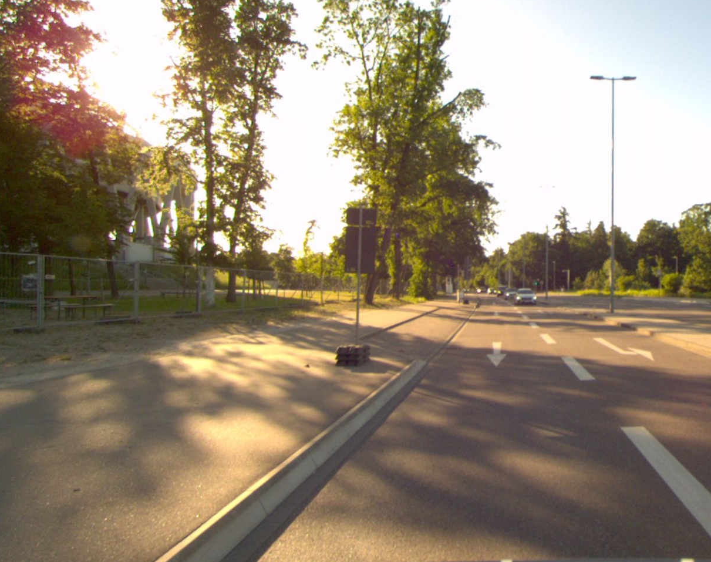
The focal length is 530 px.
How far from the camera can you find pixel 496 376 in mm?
9853

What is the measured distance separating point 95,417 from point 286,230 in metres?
25.6

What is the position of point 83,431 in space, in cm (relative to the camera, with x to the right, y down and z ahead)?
(-273, 162, 674)

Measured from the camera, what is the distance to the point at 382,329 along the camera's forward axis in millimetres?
19653

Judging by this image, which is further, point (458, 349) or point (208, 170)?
point (208, 170)

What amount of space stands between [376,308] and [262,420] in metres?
27.3

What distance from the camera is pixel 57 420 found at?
7.31m

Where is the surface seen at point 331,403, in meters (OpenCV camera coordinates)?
(-0.23, 1.66, 7.57)

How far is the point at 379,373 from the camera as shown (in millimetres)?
10014

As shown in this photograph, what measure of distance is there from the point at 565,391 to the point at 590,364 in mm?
2732

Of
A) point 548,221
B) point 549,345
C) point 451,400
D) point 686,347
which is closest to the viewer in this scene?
point 451,400

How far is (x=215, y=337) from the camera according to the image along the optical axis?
16.6m

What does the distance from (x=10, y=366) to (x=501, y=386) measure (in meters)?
8.81

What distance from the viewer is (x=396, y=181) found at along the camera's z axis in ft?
111

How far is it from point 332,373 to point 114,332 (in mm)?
9314

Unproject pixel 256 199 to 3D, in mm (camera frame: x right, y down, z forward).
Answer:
(-5428, -5007, 36151)

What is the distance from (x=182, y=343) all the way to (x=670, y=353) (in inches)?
473

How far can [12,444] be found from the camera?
6.29 meters

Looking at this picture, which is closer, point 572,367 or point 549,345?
point 572,367

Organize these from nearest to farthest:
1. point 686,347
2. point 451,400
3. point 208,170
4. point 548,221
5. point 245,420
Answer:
point 245,420
point 451,400
point 686,347
point 208,170
point 548,221

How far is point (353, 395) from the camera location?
8120 mm

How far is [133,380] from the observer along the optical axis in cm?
996

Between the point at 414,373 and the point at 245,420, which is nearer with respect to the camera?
the point at 245,420
